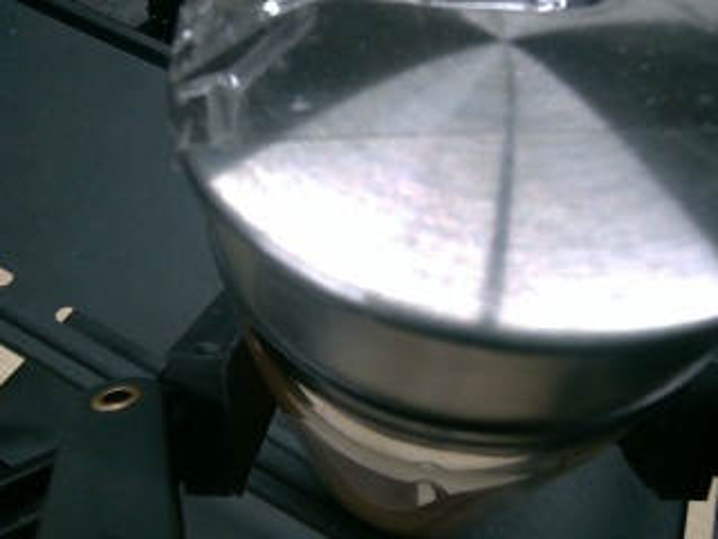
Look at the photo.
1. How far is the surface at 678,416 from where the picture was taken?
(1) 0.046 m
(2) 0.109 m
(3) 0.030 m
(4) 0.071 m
4
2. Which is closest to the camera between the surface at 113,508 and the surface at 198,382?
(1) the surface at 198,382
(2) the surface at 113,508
2
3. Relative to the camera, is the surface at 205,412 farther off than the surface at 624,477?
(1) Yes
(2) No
2
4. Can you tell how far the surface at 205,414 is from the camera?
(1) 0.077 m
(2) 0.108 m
1
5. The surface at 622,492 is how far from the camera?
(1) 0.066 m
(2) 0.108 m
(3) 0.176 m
3
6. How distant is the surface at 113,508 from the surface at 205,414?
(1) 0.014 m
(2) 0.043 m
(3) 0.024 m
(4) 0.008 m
3
